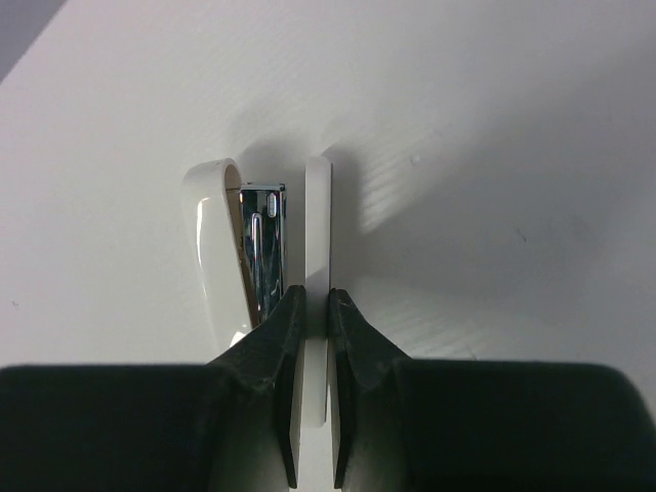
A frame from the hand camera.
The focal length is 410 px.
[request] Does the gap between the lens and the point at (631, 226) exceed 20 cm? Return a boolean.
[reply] false
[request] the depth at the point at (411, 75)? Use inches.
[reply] about 5.3 in
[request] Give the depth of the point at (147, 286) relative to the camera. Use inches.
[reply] about 7.6 in
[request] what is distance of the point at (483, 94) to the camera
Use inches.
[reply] about 5.1 in
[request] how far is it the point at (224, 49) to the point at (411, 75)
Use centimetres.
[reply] about 7.2 cm
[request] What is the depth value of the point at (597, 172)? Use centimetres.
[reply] about 12.5 cm
